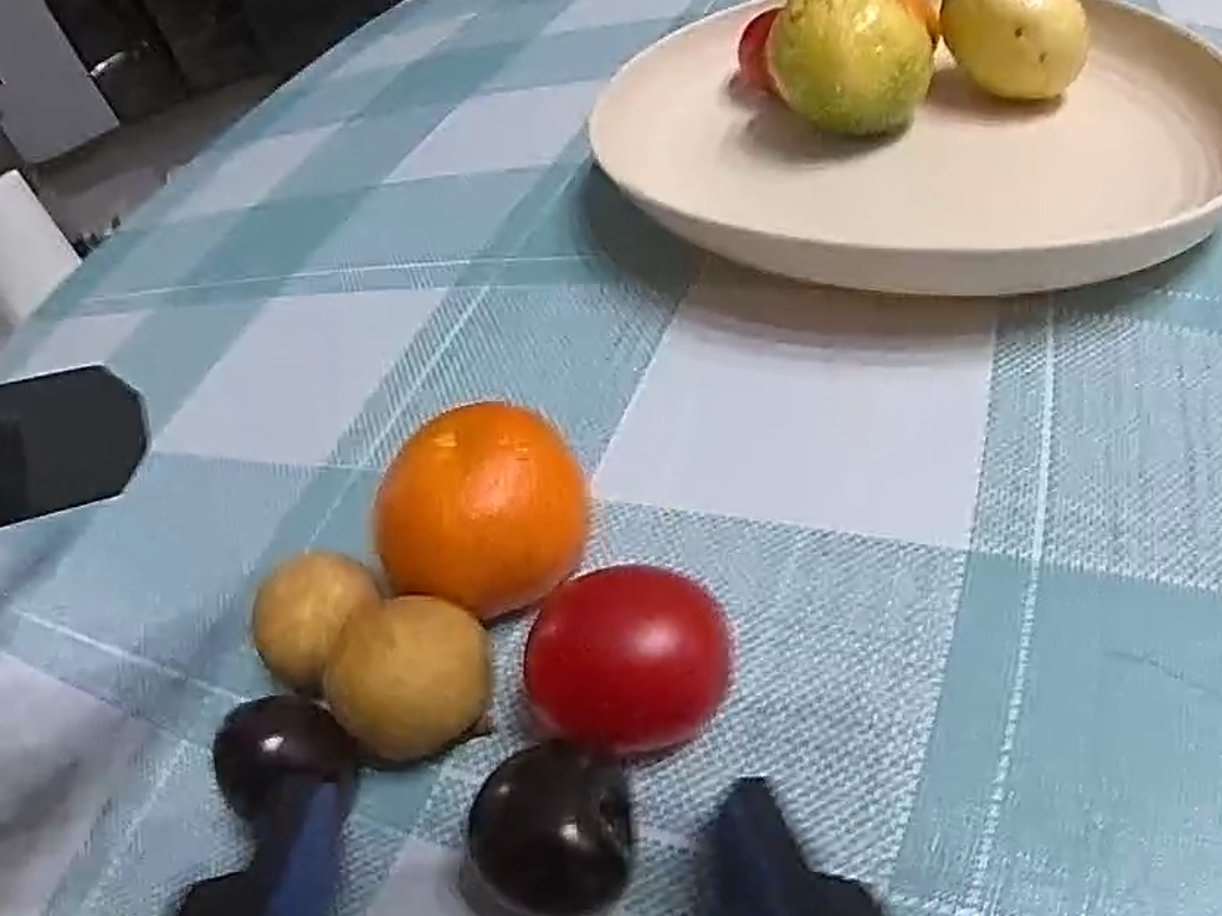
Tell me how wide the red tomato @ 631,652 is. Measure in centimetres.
Approx. 3.1 cm.

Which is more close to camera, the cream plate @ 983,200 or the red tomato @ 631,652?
The red tomato.

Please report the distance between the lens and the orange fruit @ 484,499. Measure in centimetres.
Approx. 15.0 cm.

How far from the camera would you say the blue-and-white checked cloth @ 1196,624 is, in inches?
Approx. 4.7 in.

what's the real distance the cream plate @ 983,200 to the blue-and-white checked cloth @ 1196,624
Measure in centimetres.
Approx. 13.1 cm.

